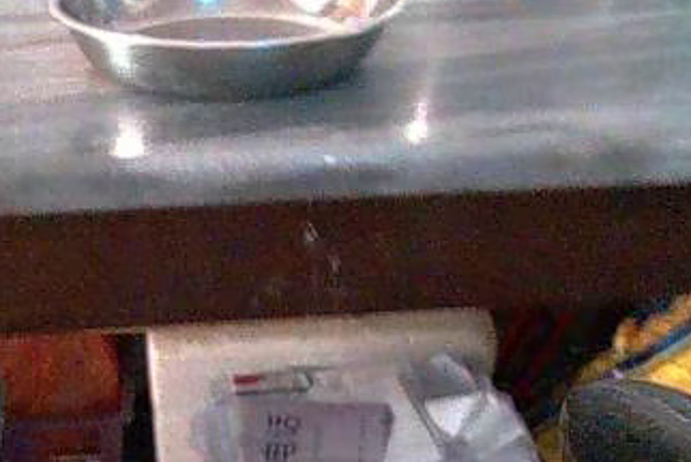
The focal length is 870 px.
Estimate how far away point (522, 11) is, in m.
0.456
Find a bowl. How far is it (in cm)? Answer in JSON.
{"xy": [204, 22], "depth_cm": 41.4}
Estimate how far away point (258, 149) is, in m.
0.322
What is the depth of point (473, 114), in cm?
34.4
